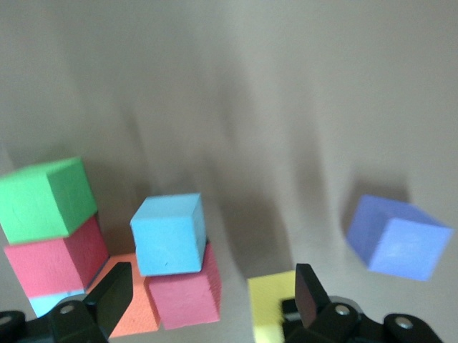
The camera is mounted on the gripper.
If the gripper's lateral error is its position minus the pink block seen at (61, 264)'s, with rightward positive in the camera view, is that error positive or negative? positive
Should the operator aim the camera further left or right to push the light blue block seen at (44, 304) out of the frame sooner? right
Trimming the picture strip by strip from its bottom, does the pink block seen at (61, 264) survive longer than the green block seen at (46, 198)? no
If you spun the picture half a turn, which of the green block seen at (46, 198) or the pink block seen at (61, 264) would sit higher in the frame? the pink block
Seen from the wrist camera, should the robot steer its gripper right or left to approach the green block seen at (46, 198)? left
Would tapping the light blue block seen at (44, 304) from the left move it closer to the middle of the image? yes
